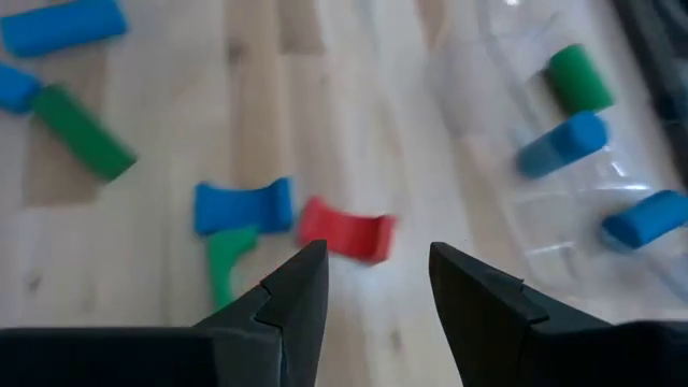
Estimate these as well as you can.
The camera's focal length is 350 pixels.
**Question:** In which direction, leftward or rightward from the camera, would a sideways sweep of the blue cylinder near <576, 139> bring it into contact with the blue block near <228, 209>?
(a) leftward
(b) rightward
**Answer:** (a) leftward

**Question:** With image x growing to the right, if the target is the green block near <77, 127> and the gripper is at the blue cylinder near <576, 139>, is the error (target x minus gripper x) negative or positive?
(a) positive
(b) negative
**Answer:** (b) negative

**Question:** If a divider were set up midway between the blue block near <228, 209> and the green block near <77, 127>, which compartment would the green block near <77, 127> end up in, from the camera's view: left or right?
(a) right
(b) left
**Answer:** (b) left

